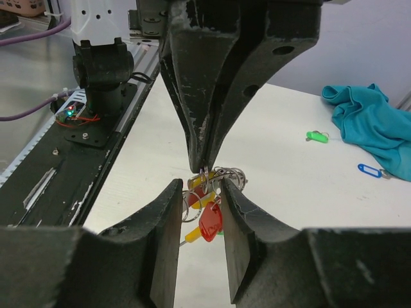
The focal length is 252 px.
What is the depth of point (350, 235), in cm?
3.3
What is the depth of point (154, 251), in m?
0.06
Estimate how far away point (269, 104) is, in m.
0.61
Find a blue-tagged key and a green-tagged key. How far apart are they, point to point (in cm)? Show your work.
Blue-tagged key: pixel (368, 170), depth ≈ 51.1 cm
Green-tagged key: pixel (316, 136), depth ≈ 55.3 cm
Gap in the image plane ≈ 11.5 cm
Depth gap = 55.3 − 51.1 = 4.2 cm
Distance = √(gap in the image plane² + depth gap²) = √(11.5² + 4.2²) = 12.2 cm
